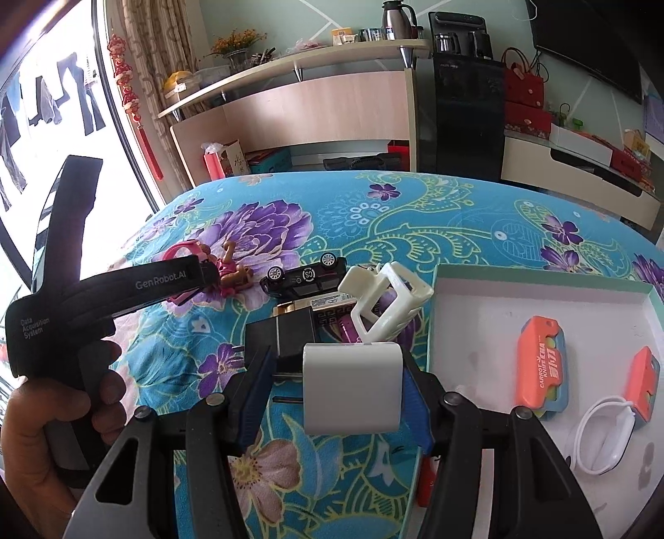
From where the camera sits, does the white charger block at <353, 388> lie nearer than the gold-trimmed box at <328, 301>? Yes.
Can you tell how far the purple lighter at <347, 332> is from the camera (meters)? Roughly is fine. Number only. 0.18
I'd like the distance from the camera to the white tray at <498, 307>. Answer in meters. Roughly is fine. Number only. 0.17
